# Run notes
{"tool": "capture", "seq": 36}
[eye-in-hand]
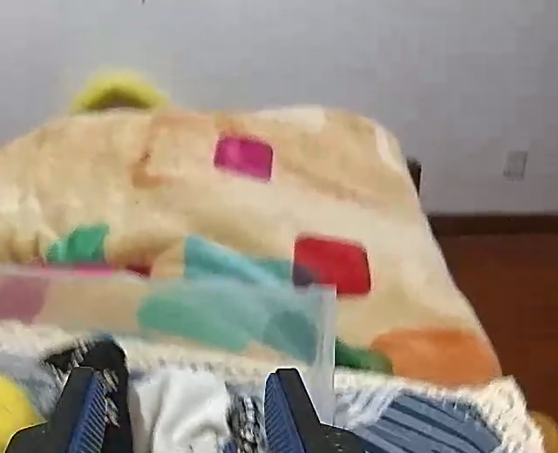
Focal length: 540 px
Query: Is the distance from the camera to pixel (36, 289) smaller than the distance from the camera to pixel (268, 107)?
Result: yes
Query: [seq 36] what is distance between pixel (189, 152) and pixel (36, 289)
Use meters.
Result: A straight line from pixel (189, 152) to pixel (36, 289) would be 0.48 metres long.
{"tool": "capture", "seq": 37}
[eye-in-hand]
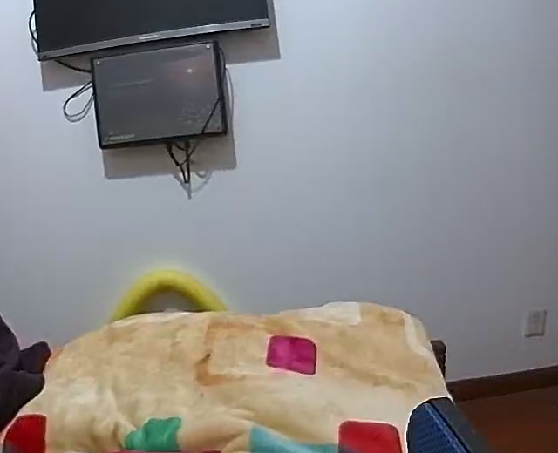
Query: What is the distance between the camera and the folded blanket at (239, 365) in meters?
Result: In camera coordinates, the folded blanket at (239, 365) has a depth of 0.83 metres.
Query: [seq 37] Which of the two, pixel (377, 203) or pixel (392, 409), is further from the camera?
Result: For pixel (377, 203) versus pixel (392, 409), the deeper object is pixel (377, 203).
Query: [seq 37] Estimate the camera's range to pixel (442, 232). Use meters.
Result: The camera is separated from pixel (442, 232) by 1.66 metres.
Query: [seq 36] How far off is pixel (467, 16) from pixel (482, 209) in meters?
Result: Between pixel (482, 209) and pixel (467, 16), the distance is 0.63 metres.
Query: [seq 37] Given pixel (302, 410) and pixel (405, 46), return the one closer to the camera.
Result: For pixel (302, 410) versus pixel (405, 46), closer to the camera is pixel (302, 410).
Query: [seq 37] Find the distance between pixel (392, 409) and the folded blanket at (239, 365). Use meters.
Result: The direct distance between pixel (392, 409) and the folded blanket at (239, 365) works out to 0.25 metres.
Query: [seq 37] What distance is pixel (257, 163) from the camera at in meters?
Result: The camera sees pixel (257, 163) at a depth of 1.61 metres.
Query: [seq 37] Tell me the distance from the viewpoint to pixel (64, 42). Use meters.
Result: Along the camera's viewing axis, pixel (64, 42) is 1.46 metres out.
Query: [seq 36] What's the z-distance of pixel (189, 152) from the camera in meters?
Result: In camera coordinates, pixel (189, 152) has a depth of 0.75 metres.
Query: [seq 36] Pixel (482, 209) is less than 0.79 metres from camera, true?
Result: no
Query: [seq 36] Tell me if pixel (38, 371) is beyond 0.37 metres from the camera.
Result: no
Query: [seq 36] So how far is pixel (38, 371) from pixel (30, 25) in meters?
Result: The vector from pixel (38, 371) to pixel (30, 25) has a length of 1.43 metres.
